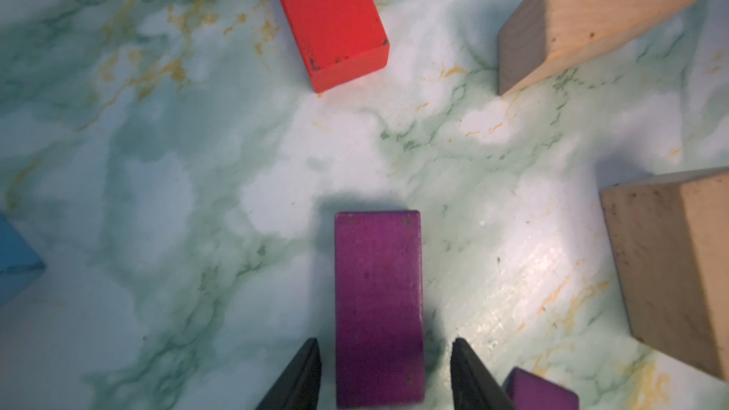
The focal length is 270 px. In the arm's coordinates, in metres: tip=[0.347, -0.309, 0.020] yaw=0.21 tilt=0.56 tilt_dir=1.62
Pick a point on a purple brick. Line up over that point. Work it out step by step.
Purple brick: pixel (379, 331)
Going straight down, the gripper lands at: (380, 352)
Gap right in the picture: about -0.001 m
Gap up in the picture: about 0.009 m
Picture right, in the arm's axes = (cos(yaw), sin(yaw)) = (cos(0.21), sin(0.21)) = (0.978, 0.208)
Picture up, in the arm's axes = (-sin(yaw), cos(yaw)) = (-0.208, 0.978)
Move = gap right * picture right + gap up * picture up = -0.001 * (0.978, 0.208) + 0.009 * (-0.208, 0.978) = (-0.003, 0.009) m
Target = tip + move = (0.347, -0.309) + (-0.003, 0.009) = (0.344, -0.300) m
Length of the move = sqrt((-0.003)^2 + 0.009^2) = 0.009 m
Lined up to begin with (within 0.02 m)? 0.009 < 0.02, so yes
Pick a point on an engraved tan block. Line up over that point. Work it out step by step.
Engraved tan block: pixel (680, 220)
Going straight down, the gripper lands at: (380, 352)
Gap right in the picture: about 0.096 m
Gap up in the picture: about 0.043 m
Picture right, in the arm's axes = (cos(yaw), sin(yaw)) = (cos(0.21), sin(0.21)) = (0.978, 0.208)
Picture up, in the arm's axes = (-sin(yaw), cos(yaw)) = (-0.208, 0.978)
Move = gap right * picture right + gap up * picture up = 0.096 * (0.978, 0.208) + 0.043 * (-0.208, 0.978) = (0.085, 0.062) m
Target = tip + move = (0.347, -0.309) + (0.085, 0.062) = (0.432, -0.247) m
Length of the move = sqrt(0.085^2 + 0.062^2) = 0.105 m
Lined up to begin with (within 0.02 m)? 0.105 >= 0.02, so no
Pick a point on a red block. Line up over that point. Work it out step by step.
Red block: pixel (331, 11)
Going straight down, the gripper lands at: (380, 352)
Gap right in the picture: about -0.018 m
Gap up in the picture: about 0.108 m
Picture right, in the arm's axes = (cos(yaw), sin(yaw)) = (cos(0.21), sin(0.21)) = (0.978, 0.208)
Picture up, in the arm's axes = (-sin(yaw), cos(yaw)) = (-0.208, 0.978)
Move = gap right * picture right + gap up * picture up = -0.018 * (0.978, 0.208) + 0.108 * (-0.208, 0.978) = (-0.040, 0.102) m
Target = tip + move = (0.347, -0.309) + (-0.040, 0.102) = (0.307, -0.207) m
Length of the move = sqrt((-0.040)^2 + 0.102^2) = 0.110 m
Lined up to begin with (within 0.02 m)? 0.110 >= 0.02, so no
